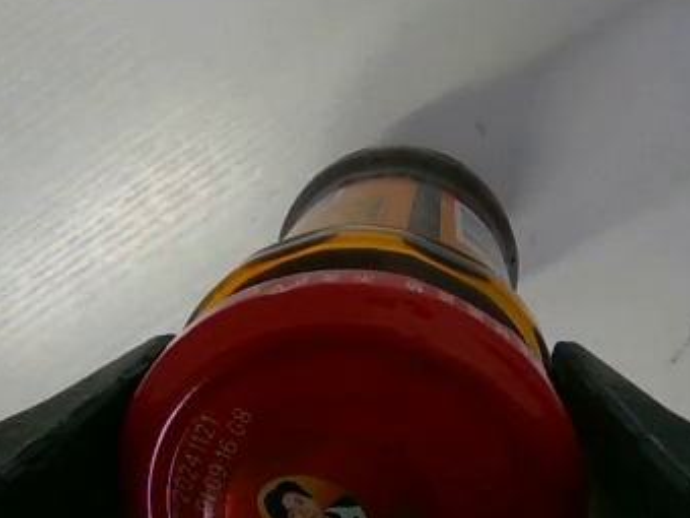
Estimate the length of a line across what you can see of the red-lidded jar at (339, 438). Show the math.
Physical size ~ 6.2 cm
Edges: (126, 506), (546, 373)
Size in pixels = sqrt((546 - 126)**2 + (506 - 373)**2) = 441 px
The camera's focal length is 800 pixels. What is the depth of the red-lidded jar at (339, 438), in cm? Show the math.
Distance from the camera = focal length * physical size / size in pixels = 800 * 6.2 / 441 = 11.2 cm
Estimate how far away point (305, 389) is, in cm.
10.8
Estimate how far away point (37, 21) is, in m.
0.254
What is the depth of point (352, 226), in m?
0.131
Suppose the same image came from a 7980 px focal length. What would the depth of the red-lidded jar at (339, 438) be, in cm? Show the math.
Distance from the camera = focal length * physical size / size in pixels = 7980 * 6.2 / 441 = 112.2 cm
